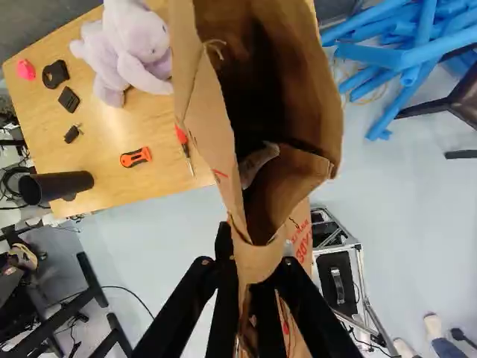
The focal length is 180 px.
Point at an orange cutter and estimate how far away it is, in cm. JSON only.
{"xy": [136, 156], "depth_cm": 57.5}
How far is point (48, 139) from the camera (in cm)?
61.7
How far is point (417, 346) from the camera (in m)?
1.341
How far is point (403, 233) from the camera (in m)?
1.212
